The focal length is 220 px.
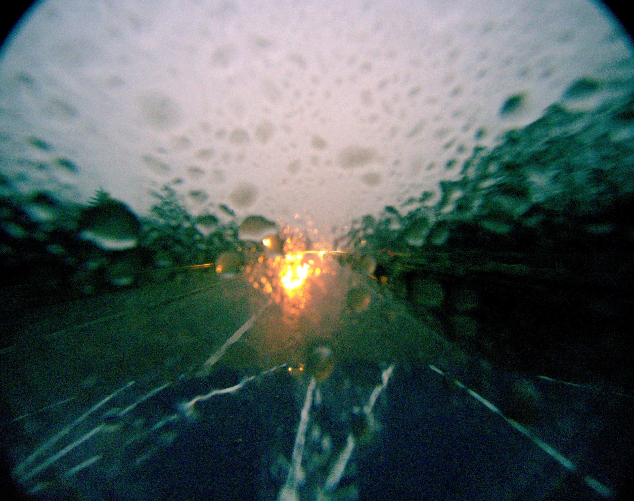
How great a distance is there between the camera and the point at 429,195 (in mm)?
71762

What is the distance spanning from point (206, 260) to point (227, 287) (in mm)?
20089

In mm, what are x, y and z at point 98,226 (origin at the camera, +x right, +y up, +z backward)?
(-30023, 3615, -30432)

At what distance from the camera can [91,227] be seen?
971 inches

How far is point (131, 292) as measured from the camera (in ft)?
34.3

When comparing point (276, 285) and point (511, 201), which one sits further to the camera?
point (511, 201)

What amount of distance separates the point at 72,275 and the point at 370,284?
29.3m

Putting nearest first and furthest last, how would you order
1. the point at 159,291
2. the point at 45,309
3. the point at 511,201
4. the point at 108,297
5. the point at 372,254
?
the point at 45,309, the point at 108,297, the point at 159,291, the point at 372,254, the point at 511,201

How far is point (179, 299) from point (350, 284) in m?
7.05

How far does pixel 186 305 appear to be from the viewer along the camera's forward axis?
744 centimetres

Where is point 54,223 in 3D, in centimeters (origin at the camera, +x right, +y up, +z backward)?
(-2451, 274, -2070)

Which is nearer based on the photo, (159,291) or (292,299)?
(292,299)

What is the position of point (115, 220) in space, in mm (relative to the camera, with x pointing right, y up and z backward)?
(-39894, 6339, -43757)

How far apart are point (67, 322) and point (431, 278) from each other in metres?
10.7

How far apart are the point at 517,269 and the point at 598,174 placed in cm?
2985

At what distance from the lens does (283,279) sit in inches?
519

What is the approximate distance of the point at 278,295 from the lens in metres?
8.52

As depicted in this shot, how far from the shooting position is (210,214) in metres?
59.0

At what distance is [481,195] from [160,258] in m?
55.5

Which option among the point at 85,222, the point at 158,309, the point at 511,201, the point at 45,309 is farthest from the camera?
the point at 511,201

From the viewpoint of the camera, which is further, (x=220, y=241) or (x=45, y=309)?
(x=220, y=241)

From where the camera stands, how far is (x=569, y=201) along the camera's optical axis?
1112 inches

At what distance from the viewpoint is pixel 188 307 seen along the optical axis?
23.3 feet
